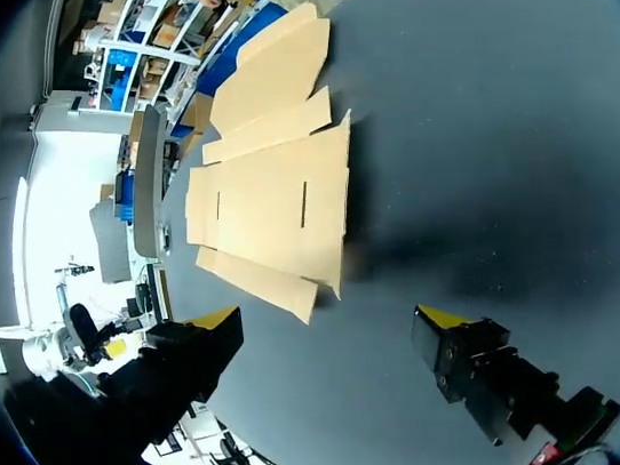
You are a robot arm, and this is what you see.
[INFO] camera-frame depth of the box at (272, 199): 26 cm
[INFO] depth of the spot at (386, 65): 16 cm
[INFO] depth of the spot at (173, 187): 59 cm
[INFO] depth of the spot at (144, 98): 214 cm
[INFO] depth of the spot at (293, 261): 24 cm
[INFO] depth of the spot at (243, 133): 31 cm
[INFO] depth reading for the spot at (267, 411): 31 cm
